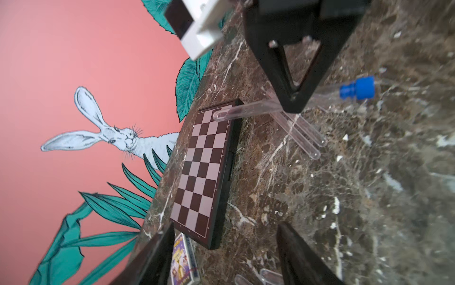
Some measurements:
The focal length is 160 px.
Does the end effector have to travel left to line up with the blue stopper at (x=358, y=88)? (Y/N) N
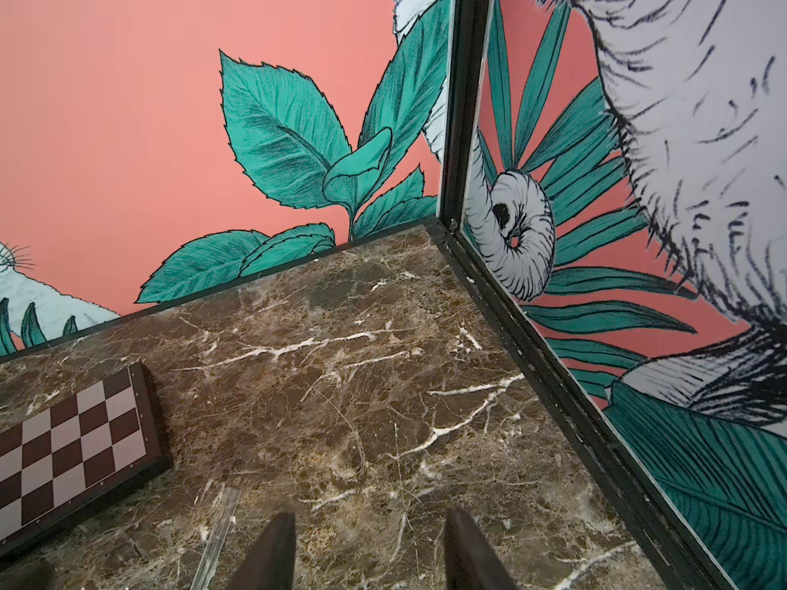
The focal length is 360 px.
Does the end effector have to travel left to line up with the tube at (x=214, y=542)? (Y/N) Y
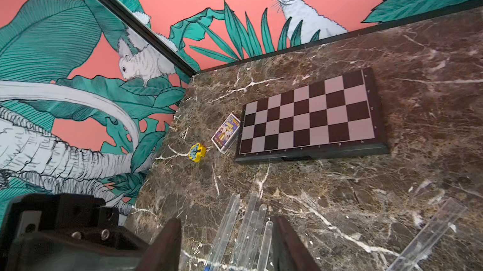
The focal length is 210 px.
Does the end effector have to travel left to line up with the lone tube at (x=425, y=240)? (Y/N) N
